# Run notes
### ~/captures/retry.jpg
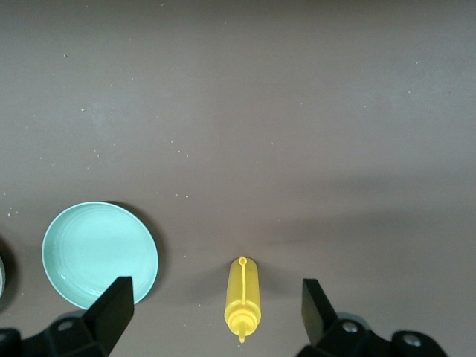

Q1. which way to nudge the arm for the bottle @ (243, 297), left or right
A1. right

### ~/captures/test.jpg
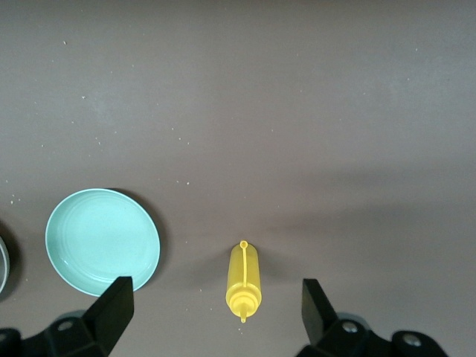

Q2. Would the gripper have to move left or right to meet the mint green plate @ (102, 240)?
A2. left

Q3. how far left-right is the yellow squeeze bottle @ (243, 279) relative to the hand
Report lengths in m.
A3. 0.018 to the right

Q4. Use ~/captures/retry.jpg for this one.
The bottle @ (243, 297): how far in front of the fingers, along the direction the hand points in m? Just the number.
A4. 0.207

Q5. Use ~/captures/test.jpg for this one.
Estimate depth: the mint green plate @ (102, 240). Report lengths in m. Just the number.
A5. 0.513

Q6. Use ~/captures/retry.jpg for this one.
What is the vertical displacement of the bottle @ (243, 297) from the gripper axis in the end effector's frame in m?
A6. 0.123 down

